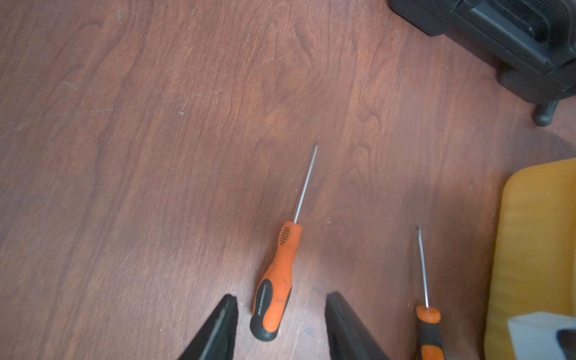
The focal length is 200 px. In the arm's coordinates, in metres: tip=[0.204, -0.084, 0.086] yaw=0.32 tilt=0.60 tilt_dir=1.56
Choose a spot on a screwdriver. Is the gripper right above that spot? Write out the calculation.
Screwdriver: pixel (274, 288)
Where the gripper would land: (263, 257)
Gap right in the picture ≈ 0.005 m
Gap up in the picture ≈ -0.015 m
Picture right, in the arm's axes = (cos(yaw), sin(yaw)) = (cos(0.32), sin(0.32)) = (0.949, 0.315)
Picture up, in the arm's axes = (-sin(yaw), cos(yaw)) = (-0.315, 0.949)
Move = gap right × picture right + gap up × picture up = 0.005 × (0.949, 0.315) + (-0.015) × (-0.315, 0.949) = (0.009, -0.013) m
New position = tip + move = (0.204, -0.084) + (0.009, -0.013) = (0.213, -0.097) m
Distance to move = √(0.009² + (-0.013)²) = 0.016 m
Lined up (within 0.02 m)? 0.016 < 0.02, so yes
